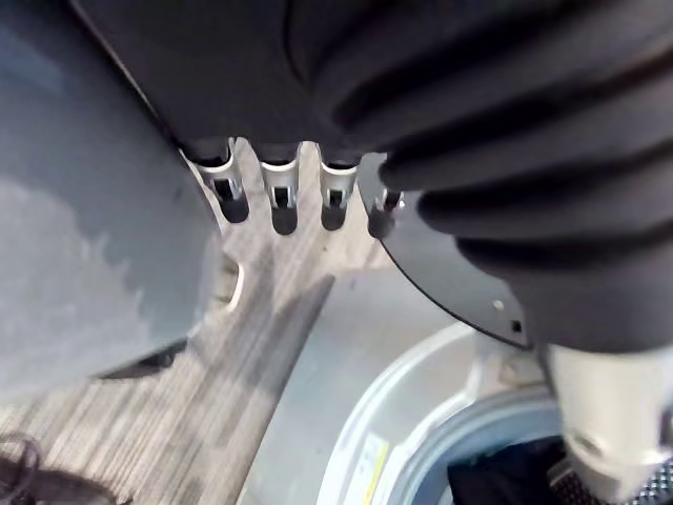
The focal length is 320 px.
Does point (88, 108) appear closer to the camera than point (543, 253) in this picture? Return a boolean. -> False
So how far away from us is point (201, 28) in this picture? A rough figure will do. Write numbers in words. -> Sixty-one millimetres
Let me know the depth of point (647, 451). A rough figure will do. Write numbers in words. -> Eighty-one millimetres
What depth does the camera see point (400, 126) at? A rough figure will do. Write numbers in words. -> Sixty-one millimetres
between point (392, 158) and point (413, 216) which is further from camera -> Point (413, 216)
